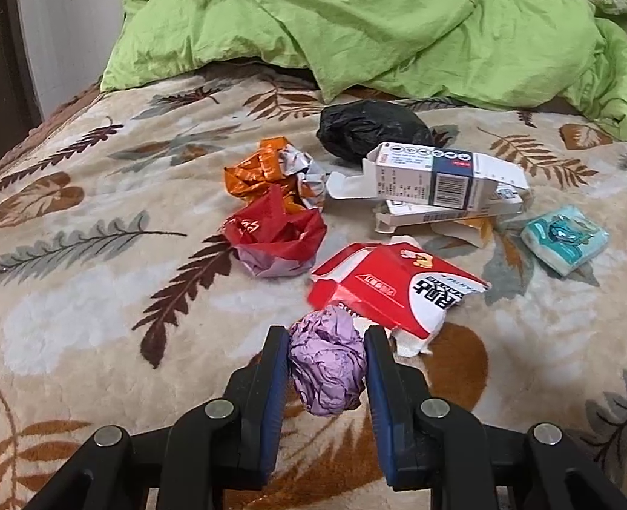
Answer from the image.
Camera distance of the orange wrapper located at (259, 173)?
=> 11.1 inches.
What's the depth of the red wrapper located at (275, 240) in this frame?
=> 9.0 inches.
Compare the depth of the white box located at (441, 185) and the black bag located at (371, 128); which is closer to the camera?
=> The white box.
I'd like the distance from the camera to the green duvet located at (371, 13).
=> 18.8 inches.
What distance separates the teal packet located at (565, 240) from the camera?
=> 9.8 inches.
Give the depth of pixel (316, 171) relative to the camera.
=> 10.8 inches.
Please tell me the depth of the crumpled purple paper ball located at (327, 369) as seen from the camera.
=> 4.1 inches.
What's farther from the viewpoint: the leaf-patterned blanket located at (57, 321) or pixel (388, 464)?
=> The leaf-patterned blanket located at (57, 321).
